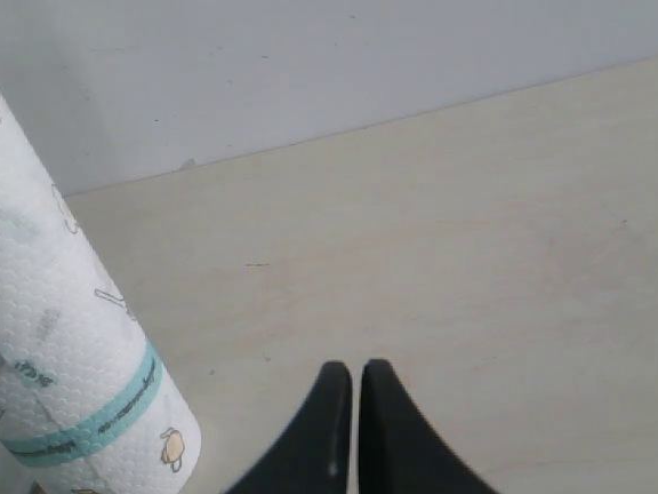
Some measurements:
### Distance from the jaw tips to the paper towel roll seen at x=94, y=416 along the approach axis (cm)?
About 12.6 cm.

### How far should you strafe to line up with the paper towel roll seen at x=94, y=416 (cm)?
Left: 12.4 cm.

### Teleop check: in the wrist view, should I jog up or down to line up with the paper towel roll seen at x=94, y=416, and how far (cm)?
Down: 9.6 cm.

